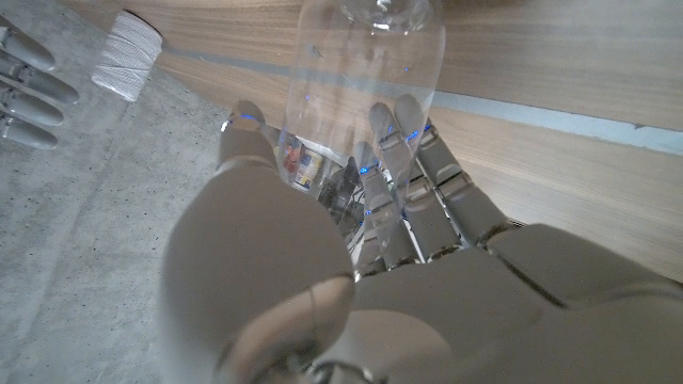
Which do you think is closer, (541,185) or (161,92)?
(541,185)

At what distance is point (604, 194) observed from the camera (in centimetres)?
18.3

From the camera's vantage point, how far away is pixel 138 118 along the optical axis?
62.7 cm

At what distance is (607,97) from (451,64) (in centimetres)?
7.1

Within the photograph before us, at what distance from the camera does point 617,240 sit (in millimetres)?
250

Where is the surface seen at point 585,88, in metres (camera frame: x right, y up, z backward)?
(0.114, 0.050, -0.111)

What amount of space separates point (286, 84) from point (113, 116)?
0.586 meters

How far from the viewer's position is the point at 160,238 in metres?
0.784

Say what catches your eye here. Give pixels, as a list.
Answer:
- clear bottle [367,64]

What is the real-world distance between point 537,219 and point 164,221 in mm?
958

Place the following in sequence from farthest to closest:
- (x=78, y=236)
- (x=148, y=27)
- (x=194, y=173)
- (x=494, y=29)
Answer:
(x=194, y=173)
(x=78, y=236)
(x=148, y=27)
(x=494, y=29)

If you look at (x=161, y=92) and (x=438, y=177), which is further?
(x=161, y=92)

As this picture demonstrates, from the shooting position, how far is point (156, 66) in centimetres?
61.8

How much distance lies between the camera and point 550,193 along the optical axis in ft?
0.737

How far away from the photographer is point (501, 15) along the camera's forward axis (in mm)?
99

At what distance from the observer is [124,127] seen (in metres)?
0.611

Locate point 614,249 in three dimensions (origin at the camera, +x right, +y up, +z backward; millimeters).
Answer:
(317, -49, -276)

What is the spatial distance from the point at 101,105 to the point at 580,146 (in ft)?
2.802
